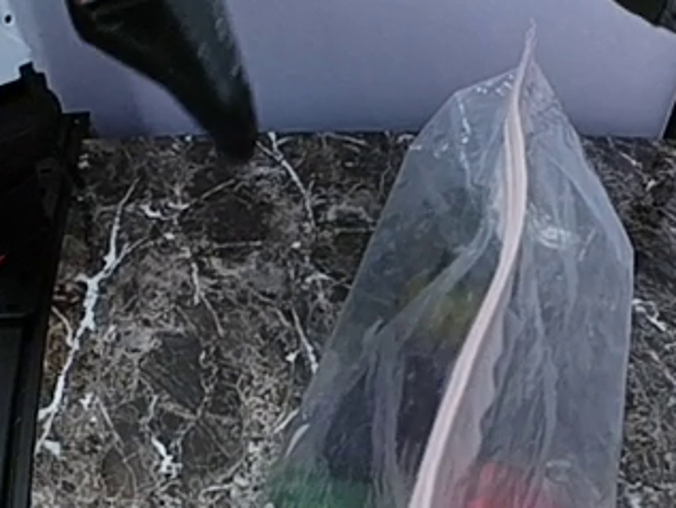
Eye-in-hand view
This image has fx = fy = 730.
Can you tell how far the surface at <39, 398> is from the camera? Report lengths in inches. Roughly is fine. 18in
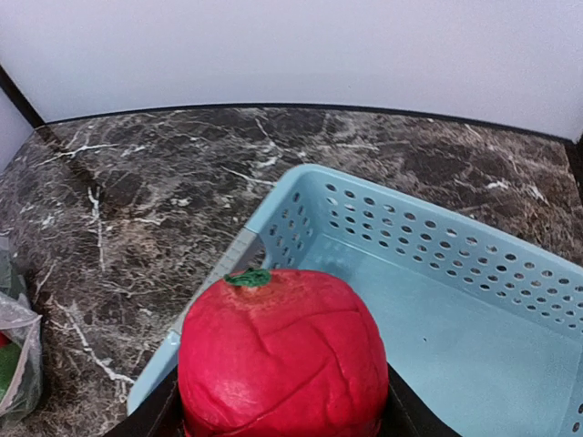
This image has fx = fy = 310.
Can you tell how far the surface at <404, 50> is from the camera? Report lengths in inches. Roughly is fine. 12in
